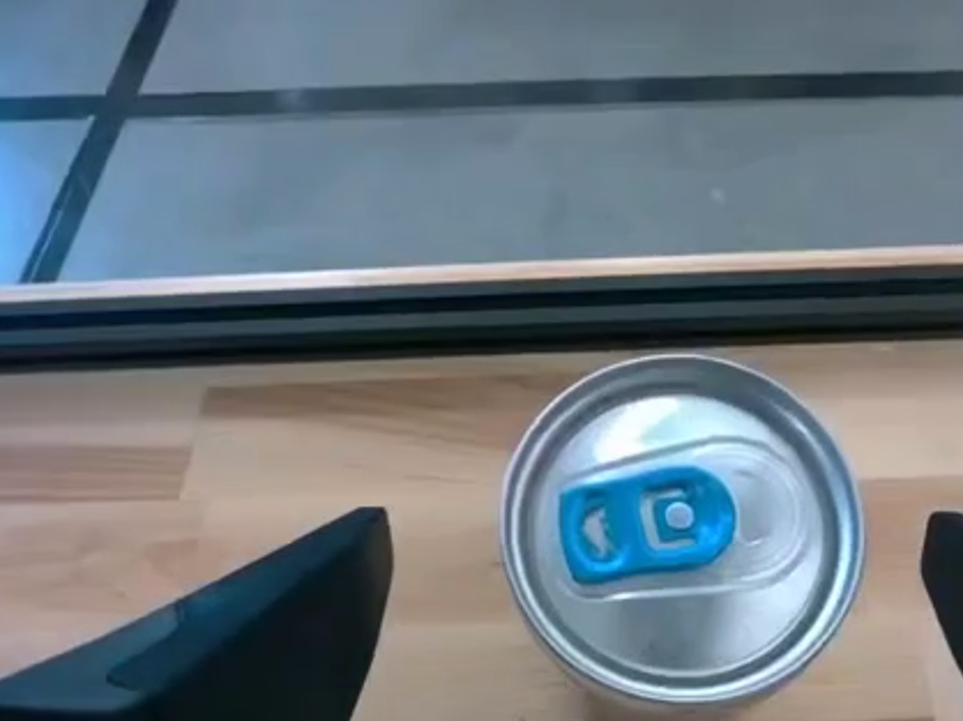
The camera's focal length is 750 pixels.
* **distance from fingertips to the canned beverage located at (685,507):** 0.6cm.
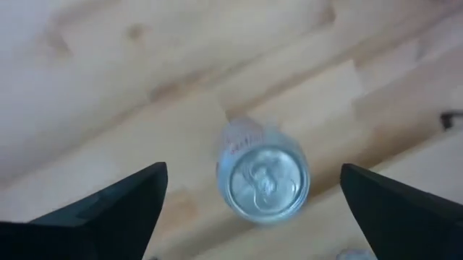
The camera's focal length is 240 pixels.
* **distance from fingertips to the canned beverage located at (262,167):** 4.0cm.
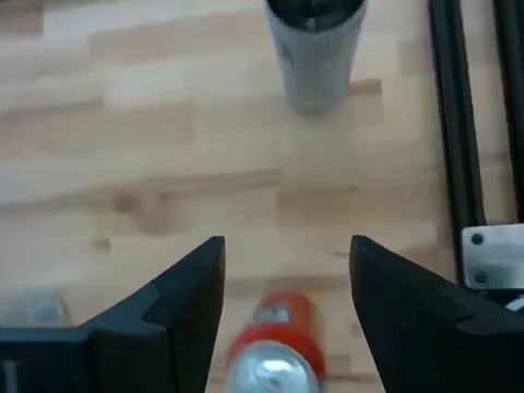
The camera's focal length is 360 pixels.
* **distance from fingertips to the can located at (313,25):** 13.2cm.
